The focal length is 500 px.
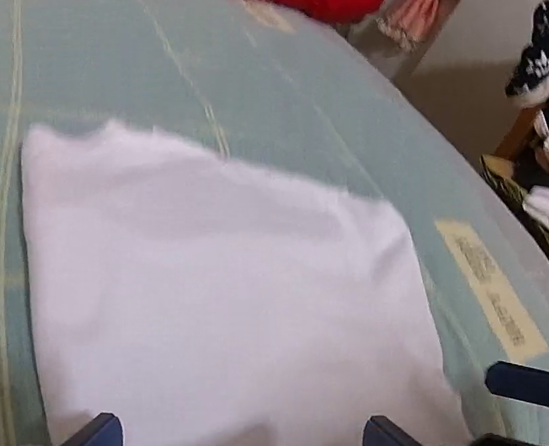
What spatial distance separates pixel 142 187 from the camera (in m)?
0.286

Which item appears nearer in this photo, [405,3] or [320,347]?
[320,347]

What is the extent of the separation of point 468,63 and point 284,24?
117.9 cm

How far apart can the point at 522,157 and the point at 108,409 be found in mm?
1235

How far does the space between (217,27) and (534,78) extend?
2.677 feet

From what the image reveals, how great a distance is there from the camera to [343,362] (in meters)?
0.259

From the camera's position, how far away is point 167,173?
30.5cm

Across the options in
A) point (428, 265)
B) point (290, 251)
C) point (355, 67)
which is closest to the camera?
point (290, 251)

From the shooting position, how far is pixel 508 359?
14.27 inches

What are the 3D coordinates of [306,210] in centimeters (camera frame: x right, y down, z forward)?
(2.1, -0.9, 34.1)

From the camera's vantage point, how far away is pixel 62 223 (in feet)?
0.794

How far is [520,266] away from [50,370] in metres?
0.486

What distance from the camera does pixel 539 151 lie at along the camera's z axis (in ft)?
3.640

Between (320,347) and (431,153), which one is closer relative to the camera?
(320,347)

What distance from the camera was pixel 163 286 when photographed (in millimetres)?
241

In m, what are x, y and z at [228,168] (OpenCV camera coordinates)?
(-0.031, -0.037, 0.335)

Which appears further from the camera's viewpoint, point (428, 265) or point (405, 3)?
point (405, 3)

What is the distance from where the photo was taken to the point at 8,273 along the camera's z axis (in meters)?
0.208

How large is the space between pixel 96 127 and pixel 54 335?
0.184 metres

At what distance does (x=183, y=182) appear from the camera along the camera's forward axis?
30.4 centimetres

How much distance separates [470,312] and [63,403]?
1.048 feet

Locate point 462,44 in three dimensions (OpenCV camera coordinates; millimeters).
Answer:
(705, -693, 1706)

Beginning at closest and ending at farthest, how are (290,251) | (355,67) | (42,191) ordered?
1. (42,191)
2. (290,251)
3. (355,67)
